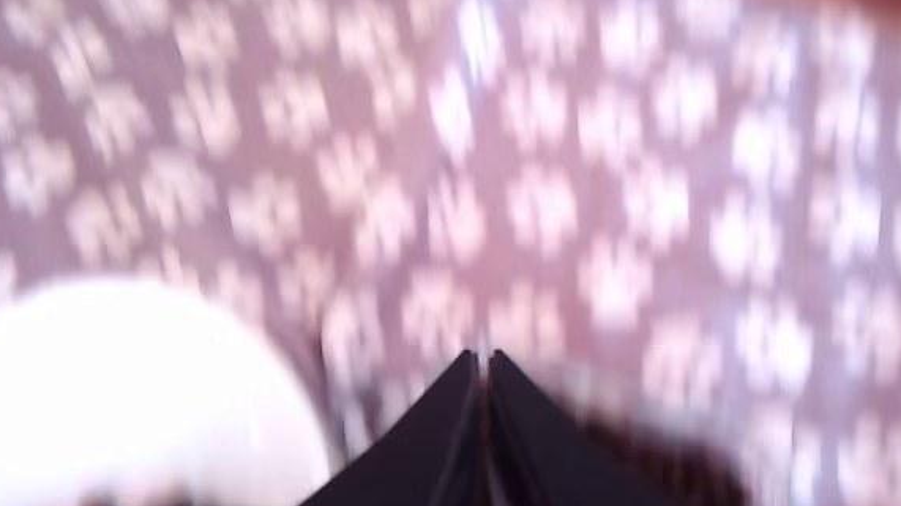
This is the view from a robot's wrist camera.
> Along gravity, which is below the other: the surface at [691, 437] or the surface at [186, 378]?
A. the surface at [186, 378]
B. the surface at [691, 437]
B
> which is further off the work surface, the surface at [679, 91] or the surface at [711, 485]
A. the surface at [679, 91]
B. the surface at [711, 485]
B
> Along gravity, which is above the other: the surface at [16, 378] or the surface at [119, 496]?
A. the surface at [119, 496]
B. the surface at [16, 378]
B
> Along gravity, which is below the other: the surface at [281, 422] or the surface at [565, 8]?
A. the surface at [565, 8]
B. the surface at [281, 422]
A
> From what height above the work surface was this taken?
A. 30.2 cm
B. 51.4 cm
A
